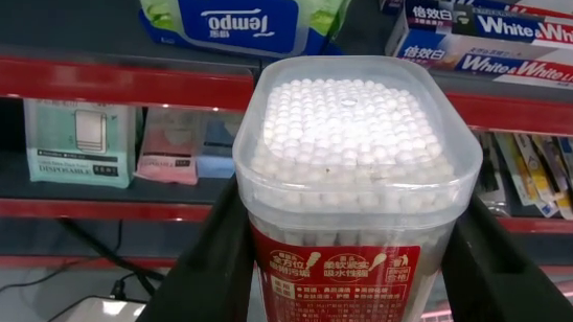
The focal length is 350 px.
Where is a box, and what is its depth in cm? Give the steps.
Pixel: (517, 48)
Endpoints: (502, 80), (511, 13)
Apparent size = √((511 − 502)² + (80 − 13)²) = 68 px
Physical size ≈ 6.5 cm
Depth = focal length × physical size / apparent size = 350 × 6.5 / 68 = 33.5 cm
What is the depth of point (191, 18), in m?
0.291
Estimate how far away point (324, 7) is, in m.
0.278
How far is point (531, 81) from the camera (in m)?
0.368
